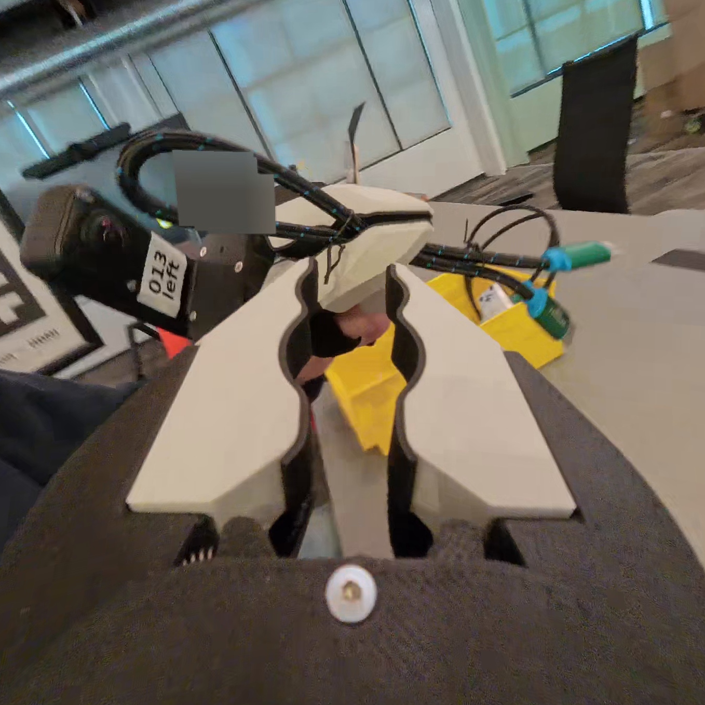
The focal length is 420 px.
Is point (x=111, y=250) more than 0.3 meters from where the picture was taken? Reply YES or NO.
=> NO
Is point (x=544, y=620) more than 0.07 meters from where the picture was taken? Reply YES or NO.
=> NO
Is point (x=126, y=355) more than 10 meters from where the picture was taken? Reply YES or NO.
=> NO
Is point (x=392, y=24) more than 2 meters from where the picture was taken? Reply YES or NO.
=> YES
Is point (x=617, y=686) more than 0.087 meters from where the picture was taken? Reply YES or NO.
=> NO
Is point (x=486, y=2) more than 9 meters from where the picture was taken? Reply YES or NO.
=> NO
